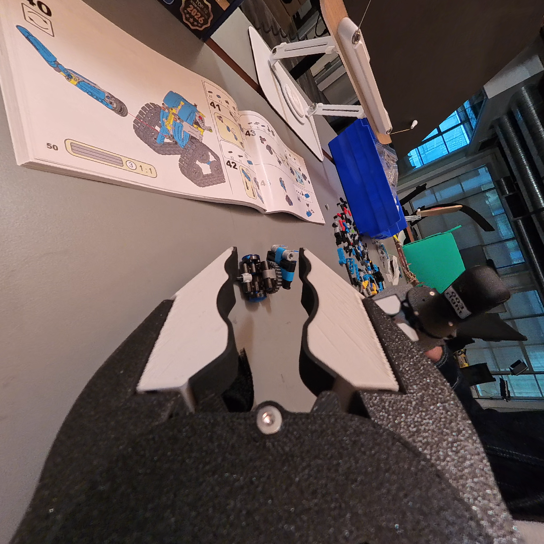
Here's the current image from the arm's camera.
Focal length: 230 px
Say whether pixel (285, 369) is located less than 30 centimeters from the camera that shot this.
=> Yes.
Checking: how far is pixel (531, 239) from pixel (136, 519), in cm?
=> Approximately 719.2 centimeters.
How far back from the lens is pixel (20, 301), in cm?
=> Approximately 9.1 centimeters.
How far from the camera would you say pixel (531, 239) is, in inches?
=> Approximately 186.1 inches.
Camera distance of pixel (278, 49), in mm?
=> Approximately 383 millimeters.
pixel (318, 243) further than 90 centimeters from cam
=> No.
